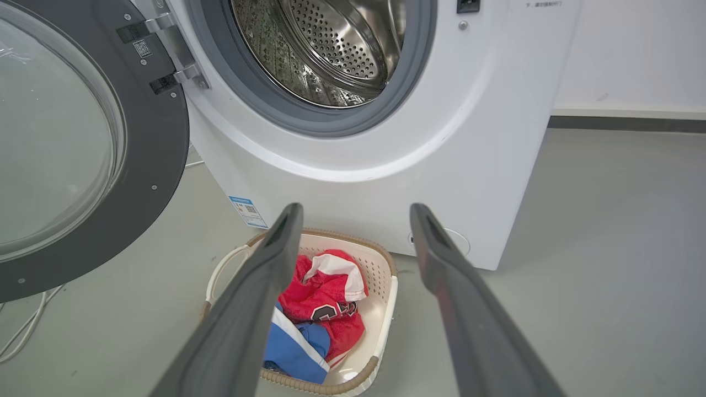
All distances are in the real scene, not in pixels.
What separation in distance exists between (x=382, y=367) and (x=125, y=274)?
0.738m

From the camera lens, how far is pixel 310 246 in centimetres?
54.8

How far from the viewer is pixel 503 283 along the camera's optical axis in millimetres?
539

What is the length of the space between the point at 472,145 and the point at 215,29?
0.407m

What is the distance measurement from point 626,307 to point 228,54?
81.2 centimetres

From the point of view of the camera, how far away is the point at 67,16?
30.4cm

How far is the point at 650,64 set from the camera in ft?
2.187

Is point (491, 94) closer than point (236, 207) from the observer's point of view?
Yes

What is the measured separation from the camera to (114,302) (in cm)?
67.2

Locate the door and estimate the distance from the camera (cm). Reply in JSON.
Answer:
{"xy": [154, 138], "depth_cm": 41.8}

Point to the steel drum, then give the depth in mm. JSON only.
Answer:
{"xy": [330, 50], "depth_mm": 711}

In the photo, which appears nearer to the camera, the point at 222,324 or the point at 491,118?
the point at 222,324

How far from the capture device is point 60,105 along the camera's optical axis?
32.8cm

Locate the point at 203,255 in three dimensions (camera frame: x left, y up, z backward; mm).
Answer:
(399, -161, -735)

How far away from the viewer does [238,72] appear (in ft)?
1.419

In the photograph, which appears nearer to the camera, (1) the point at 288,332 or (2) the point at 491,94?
(2) the point at 491,94

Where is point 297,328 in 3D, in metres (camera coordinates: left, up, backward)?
(0.086, -0.212, -0.433)

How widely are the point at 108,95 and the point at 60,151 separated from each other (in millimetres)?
97

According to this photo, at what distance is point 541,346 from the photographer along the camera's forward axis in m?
0.449
